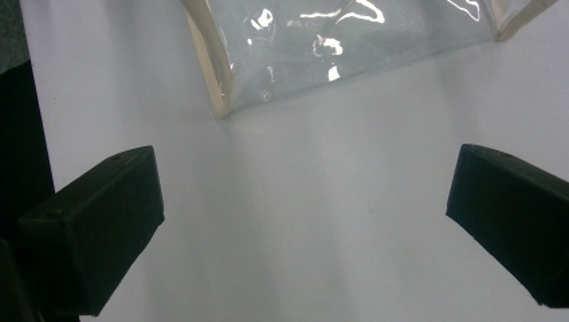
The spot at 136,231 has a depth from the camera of 7 cm.
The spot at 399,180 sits 23 cm from the camera.
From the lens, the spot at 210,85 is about 24 cm away.
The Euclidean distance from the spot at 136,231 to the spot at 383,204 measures 20 cm.
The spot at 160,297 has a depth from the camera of 23 cm.
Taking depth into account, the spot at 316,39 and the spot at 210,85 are 10 cm apart.
